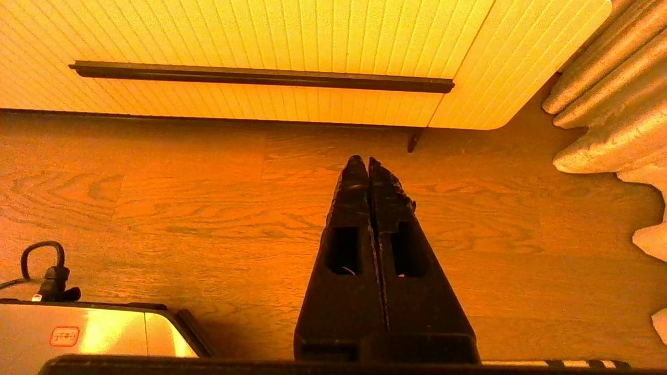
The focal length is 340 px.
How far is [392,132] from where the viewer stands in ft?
2.63

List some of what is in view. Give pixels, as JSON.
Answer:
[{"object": "curtain", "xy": [609, 104]}]
